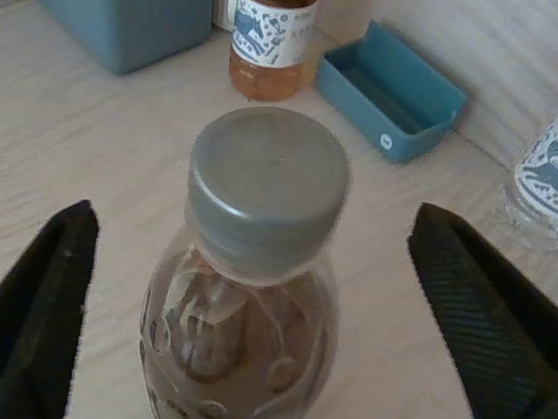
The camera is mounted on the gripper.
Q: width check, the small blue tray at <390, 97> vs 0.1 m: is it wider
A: Nope.
